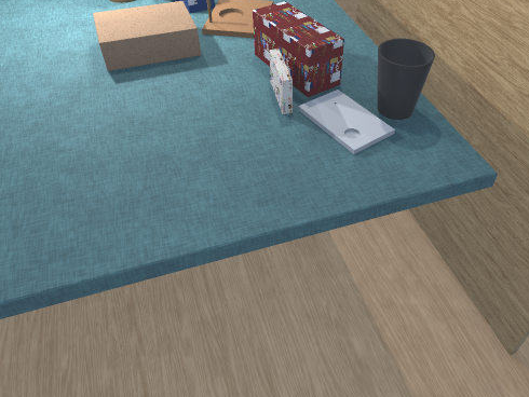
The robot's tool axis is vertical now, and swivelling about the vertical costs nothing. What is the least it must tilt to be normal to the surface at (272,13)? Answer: 0°
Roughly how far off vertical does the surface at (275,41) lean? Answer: 0°
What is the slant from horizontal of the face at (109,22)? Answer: 0°
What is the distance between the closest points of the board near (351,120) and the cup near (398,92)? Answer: 0.02 metres
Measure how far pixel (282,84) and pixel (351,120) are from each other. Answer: 0.12 metres
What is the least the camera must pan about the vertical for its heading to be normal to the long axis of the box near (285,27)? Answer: 58°
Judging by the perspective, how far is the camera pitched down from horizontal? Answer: 46°
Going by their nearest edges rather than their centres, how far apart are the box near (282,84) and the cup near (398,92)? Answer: 0.14 metres
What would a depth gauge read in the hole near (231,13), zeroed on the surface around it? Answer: 0.01 metres
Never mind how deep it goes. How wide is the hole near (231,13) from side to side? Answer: 0.05 metres
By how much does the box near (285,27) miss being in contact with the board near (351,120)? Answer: 0.02 metres
